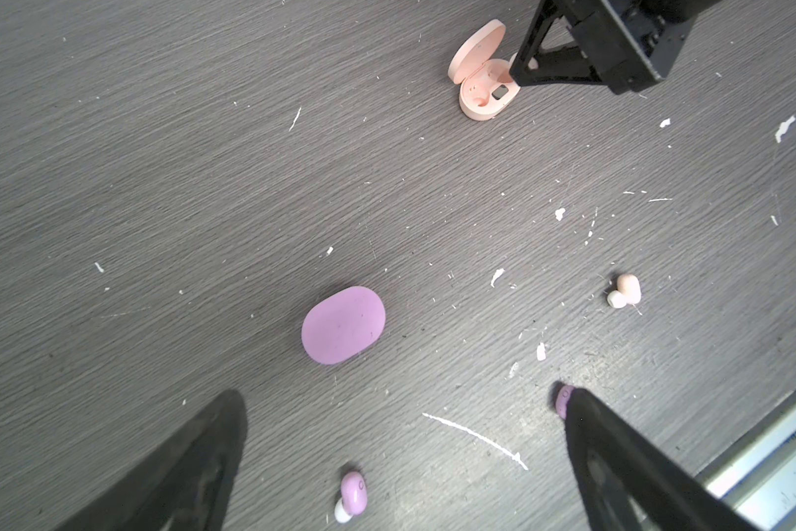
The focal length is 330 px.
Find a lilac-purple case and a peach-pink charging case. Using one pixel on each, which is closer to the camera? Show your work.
Lilac-purple case: pixel (345, 322), depth ≈ 22.8 cm
Peach-pink charging case: pixel (489, 89), depth ≈ 28.9 cm
Depths: 22.8 < 28.9
Closer: lilac-purple case
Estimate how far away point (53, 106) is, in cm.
29.4
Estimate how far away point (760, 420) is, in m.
0.243
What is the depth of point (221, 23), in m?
0.322
